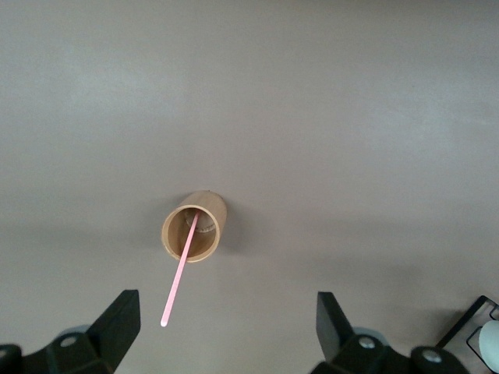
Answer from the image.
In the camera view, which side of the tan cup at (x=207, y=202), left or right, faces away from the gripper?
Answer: Left.
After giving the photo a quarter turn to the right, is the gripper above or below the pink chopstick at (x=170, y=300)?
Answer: Below.
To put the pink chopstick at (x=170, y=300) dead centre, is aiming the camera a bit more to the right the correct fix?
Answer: No.
